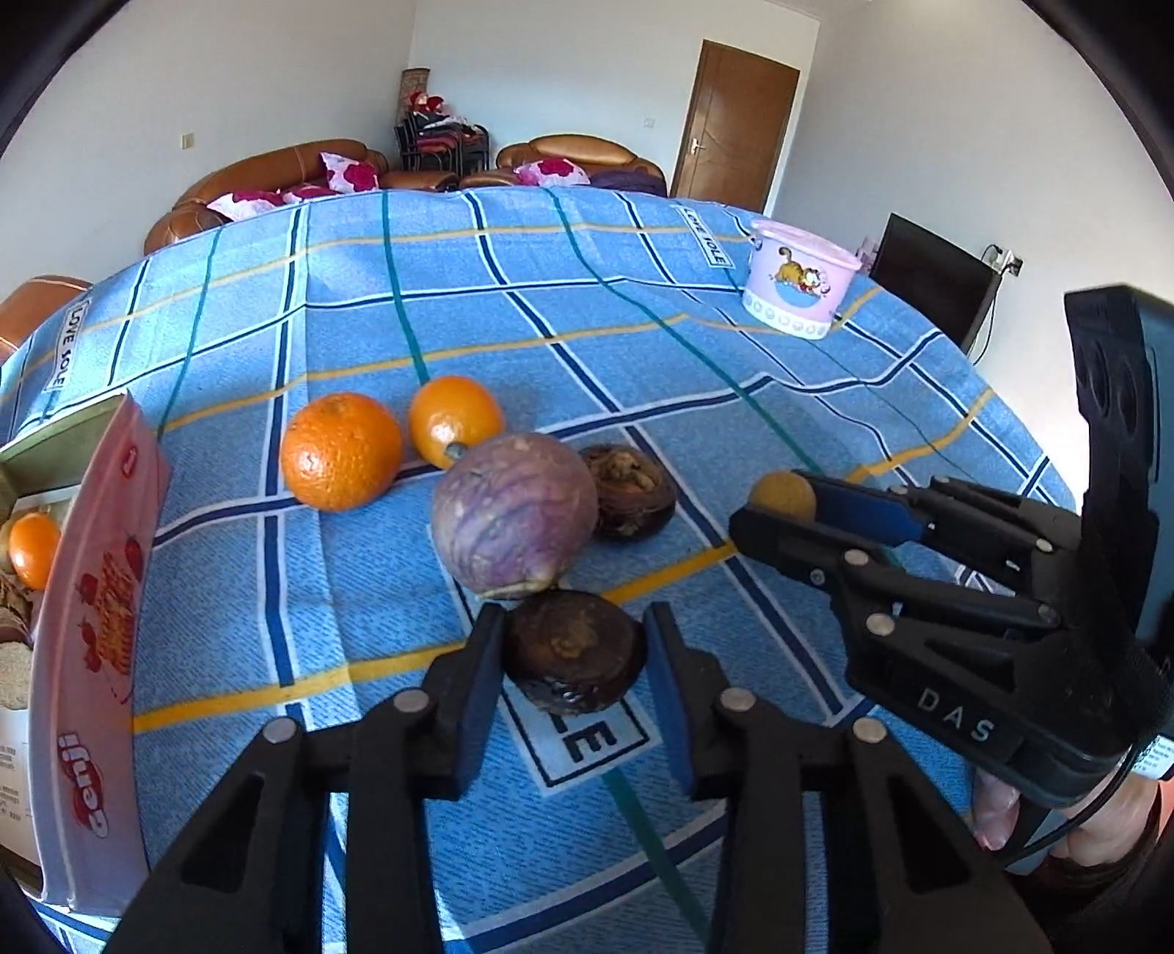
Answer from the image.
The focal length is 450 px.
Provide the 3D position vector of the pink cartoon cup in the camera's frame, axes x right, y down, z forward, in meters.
(0.182, -0.175, 0.302)

